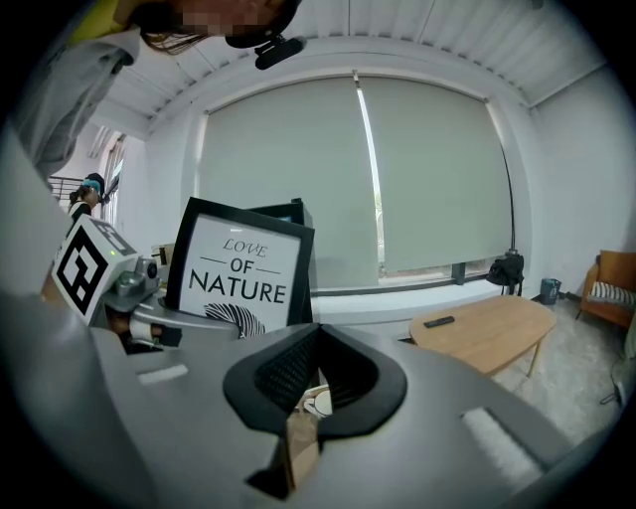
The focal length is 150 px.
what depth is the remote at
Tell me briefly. Measured from the camera, the remote is 0.613m away.
